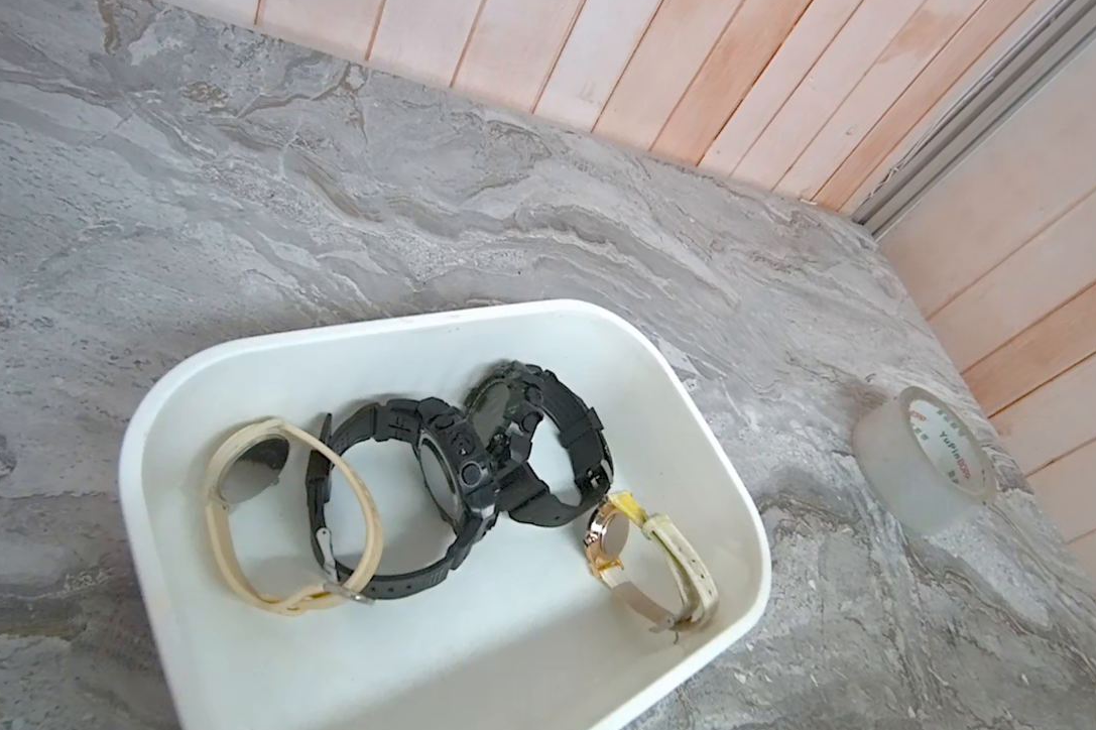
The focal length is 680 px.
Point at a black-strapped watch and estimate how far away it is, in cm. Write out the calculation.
Position in the image: (518, 392)
Opposite edges: (514, 361), (569, 521)
Apparent size = √((569 − 514)² + (521 − 361)²) = 169 px
Real size ≈ 7.2 cm
Distance from the camera = focal length × real size ÷ apparent size = 680 × 7.2 ÷ 169 = 29.0 cm
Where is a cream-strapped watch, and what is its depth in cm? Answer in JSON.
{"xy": [606, 535], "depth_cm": 32.4}
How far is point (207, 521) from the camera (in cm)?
24.4
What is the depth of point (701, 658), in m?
0.256
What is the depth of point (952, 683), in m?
0.425
